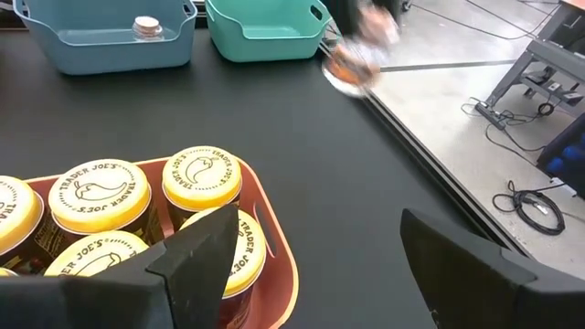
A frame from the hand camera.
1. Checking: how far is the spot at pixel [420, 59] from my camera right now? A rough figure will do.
about 2814mm
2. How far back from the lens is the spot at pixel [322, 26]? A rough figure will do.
about 507mm
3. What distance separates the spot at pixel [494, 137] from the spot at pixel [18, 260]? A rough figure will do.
about 2539mm
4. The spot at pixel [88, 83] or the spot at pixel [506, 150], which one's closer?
the spot at pixel [88, 83]
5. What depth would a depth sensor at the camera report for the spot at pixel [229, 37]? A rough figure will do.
about 452mm
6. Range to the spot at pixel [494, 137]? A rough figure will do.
about 2118mm
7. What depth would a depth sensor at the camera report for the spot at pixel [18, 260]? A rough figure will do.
about 152mm
